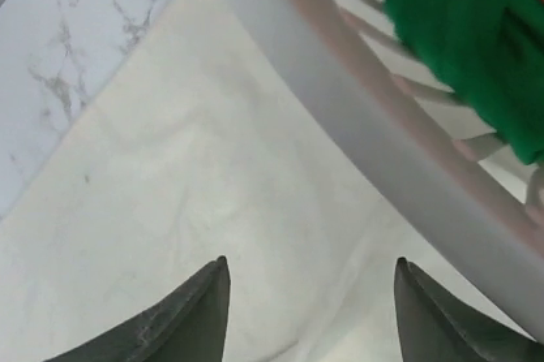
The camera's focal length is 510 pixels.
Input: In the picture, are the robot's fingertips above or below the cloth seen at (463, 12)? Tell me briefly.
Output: The robot's fingertips appear below the cloth seen at (463, 12) in the picture.
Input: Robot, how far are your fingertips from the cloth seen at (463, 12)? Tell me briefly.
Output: About 0.091 meters.
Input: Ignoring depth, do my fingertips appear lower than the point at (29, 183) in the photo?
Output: Yes.
